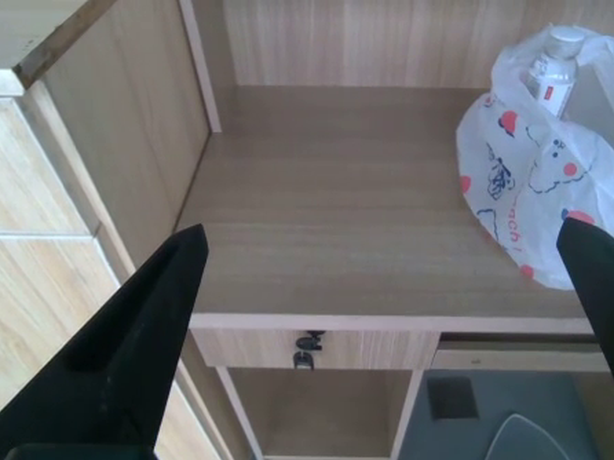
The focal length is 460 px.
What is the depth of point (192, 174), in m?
0.592
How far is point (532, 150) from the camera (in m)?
0.430
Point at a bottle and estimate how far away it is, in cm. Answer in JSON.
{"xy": [551, 75], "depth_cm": 49.0}
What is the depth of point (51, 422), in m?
0.072
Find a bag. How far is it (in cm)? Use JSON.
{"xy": [545, 172], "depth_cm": 41.1}
